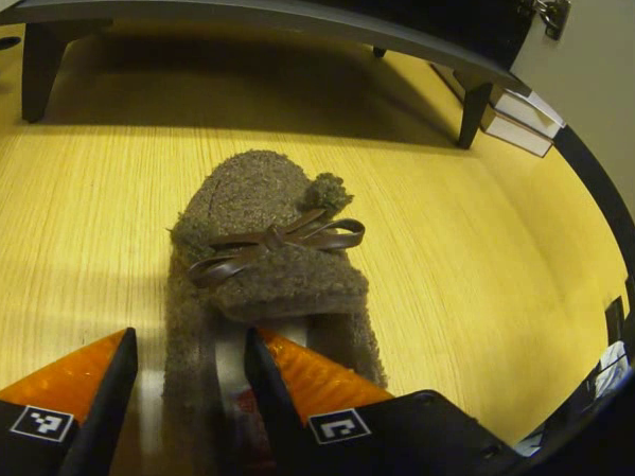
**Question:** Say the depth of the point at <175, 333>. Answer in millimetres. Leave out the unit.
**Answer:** 135

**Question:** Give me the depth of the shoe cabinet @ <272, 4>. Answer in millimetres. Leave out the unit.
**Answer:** 185

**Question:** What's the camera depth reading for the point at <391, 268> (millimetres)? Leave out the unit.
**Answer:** 230

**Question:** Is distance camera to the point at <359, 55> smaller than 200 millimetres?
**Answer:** No

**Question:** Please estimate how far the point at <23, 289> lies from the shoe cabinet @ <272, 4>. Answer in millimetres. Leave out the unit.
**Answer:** 269

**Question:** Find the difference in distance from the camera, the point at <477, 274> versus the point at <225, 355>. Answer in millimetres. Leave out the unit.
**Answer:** 105

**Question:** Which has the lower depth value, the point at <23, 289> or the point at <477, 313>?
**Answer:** point at <23, 289>

